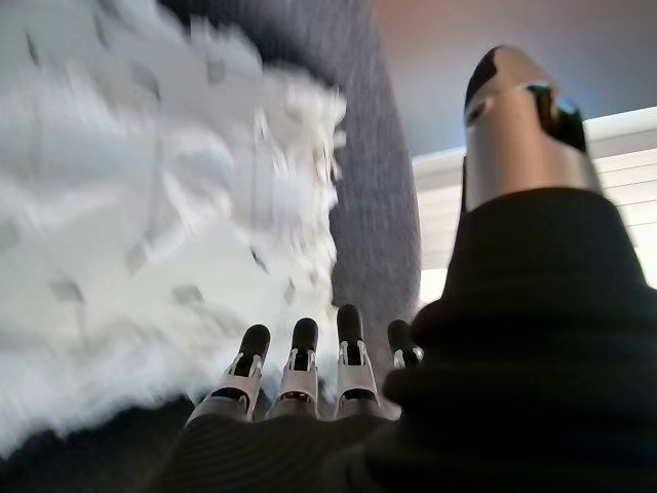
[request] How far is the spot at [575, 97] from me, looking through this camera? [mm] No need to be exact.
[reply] 754 mm.
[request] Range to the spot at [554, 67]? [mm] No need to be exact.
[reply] 741 mm.
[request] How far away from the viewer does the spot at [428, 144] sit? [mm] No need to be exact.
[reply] 861 mm.
